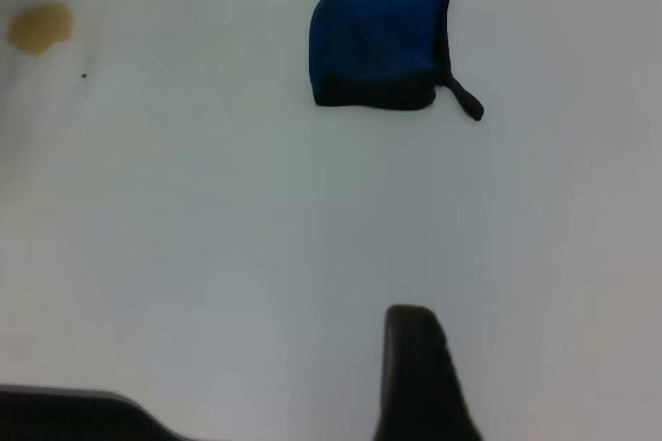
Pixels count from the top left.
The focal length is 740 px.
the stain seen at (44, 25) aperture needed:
2.1 inches
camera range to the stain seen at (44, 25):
24.7 inches
